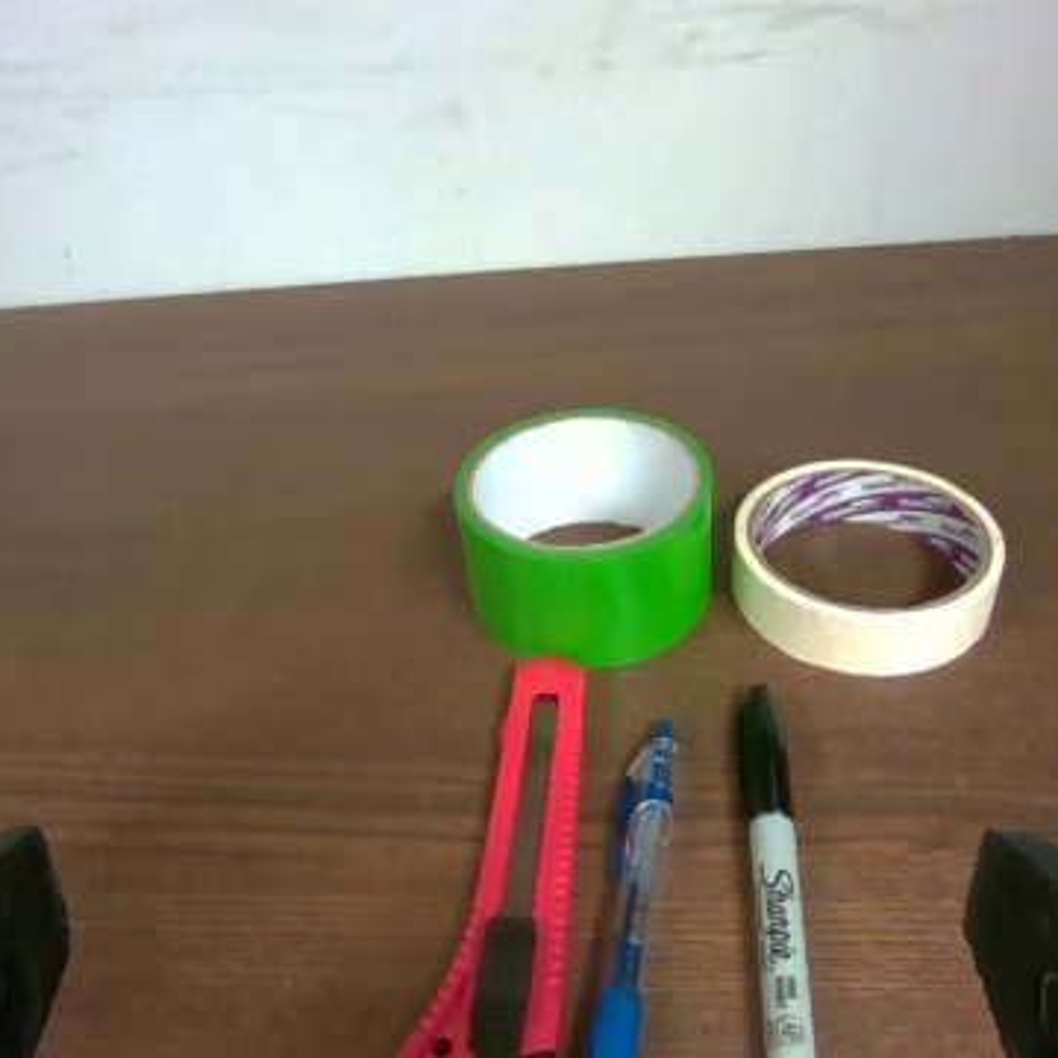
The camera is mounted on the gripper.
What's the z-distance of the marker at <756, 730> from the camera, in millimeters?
Approximately 293 millimeters.

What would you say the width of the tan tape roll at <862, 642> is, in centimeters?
About 8.7 centimeters.

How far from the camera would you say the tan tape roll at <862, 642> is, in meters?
It's about 0.308 meters away.

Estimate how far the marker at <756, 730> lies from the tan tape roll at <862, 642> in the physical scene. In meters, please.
About 0.048 meters.

